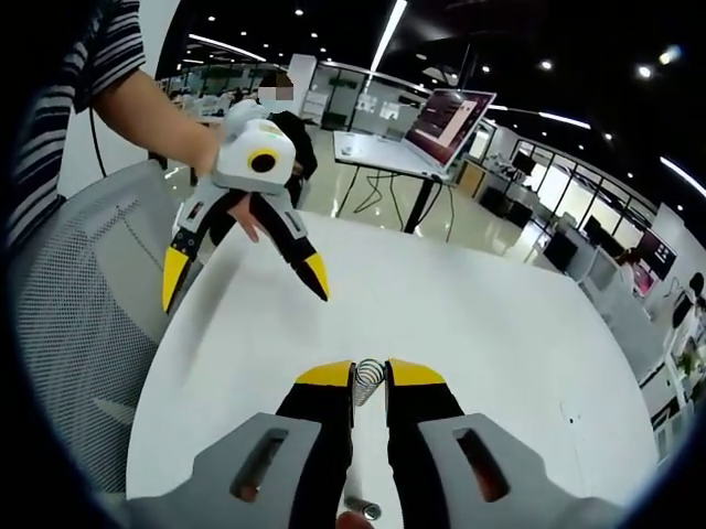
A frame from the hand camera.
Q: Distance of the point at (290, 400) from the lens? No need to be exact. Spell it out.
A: Three inches
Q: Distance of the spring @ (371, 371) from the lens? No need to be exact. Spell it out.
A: Five inches
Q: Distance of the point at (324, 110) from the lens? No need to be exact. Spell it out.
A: One hundred seventy-two inches
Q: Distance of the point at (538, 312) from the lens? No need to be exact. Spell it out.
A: Seventeen inches
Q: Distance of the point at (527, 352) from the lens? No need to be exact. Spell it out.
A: Thirteen inches
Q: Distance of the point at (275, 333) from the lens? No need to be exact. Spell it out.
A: Ten inches
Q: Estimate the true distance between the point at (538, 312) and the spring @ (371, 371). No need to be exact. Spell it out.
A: Twenty-one inches
